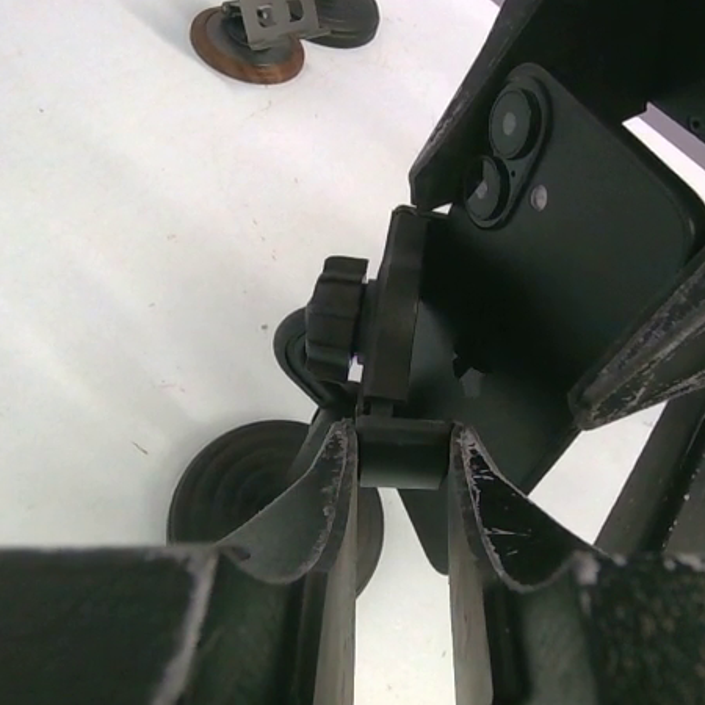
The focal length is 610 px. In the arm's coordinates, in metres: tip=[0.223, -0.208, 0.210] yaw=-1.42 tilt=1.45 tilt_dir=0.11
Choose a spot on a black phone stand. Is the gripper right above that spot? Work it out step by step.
Black phone stand: at (398, 306)
Going straight down, the gripper lands at: (408, 423)
Offset right in the image ≈ -0.005 m
Offset up in the image ≈ 0.030 m
Image right, in the arm's axes = (cos(yaw), sin(yaw)) = (cos(-1.42), sin(-1.42)) = (0.150, -0.989)
Image up, in the arm's axes = (-sin(yaw), cos(yaw)) = (0.989, 0.150)
Move = offset right * image right + offset up * image up = -0.005 * (0.150, -0.989) + 0.030 * (0.989, 0.150) = (0.029, 0.009) m
Target = tip + move = (0.223, -0.208) + (0.029, 0.009) = (0.252, -0.199) m
Length of the move = sqrt(0.029^2 + 0.009^2) = 0.030 m
Lined up (within 0.02 m)? 0.030 >= 0.02, so no
